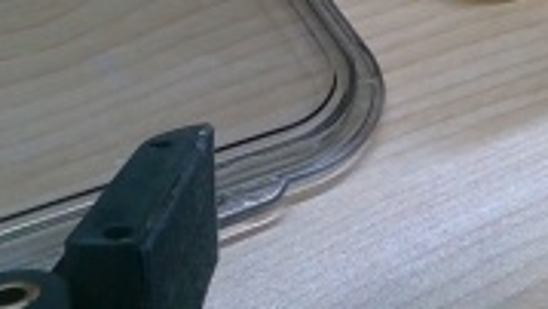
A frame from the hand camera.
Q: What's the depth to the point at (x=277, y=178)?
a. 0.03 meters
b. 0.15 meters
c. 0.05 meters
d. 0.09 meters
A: b
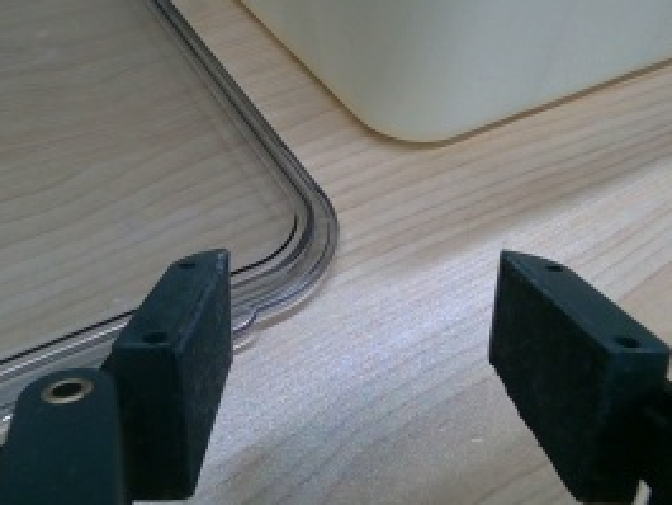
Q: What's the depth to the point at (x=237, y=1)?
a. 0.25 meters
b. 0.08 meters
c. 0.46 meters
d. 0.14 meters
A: a
